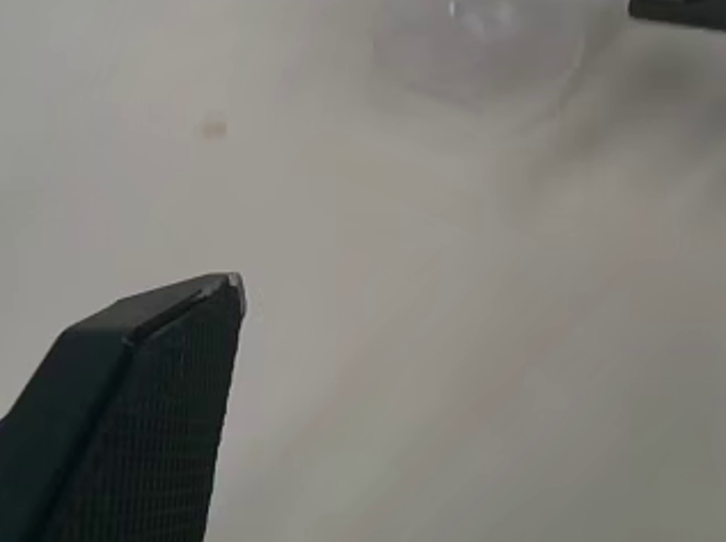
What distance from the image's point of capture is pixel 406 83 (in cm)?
28.7

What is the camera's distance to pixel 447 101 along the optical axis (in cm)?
28.2

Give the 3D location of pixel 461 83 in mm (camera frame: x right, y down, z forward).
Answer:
(32, -60, 287)

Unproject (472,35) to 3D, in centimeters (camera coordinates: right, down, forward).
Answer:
(3.8, -8.0, 30.1)

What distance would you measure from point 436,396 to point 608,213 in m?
0.079

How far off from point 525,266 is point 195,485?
16.3 centimetres

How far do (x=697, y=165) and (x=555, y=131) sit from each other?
0.146ft

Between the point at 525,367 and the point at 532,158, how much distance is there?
0.074m

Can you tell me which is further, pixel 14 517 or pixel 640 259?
pixel 640 259

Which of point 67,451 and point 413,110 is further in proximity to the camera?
point 413,110

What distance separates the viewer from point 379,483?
0.641 feet

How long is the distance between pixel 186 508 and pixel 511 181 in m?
0.190

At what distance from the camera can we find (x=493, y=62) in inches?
11.53

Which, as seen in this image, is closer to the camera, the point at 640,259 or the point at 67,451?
the point at 67,451

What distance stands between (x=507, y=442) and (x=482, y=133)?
106 millimetres

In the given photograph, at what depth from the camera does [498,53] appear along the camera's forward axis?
0.968 ft

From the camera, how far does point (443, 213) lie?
0.253 meters

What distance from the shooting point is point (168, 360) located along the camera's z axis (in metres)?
0.084

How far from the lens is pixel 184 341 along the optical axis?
89 millimetres

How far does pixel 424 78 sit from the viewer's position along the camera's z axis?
0.947 feet

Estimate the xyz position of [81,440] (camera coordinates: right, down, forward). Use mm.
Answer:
(-20, 12, 69)
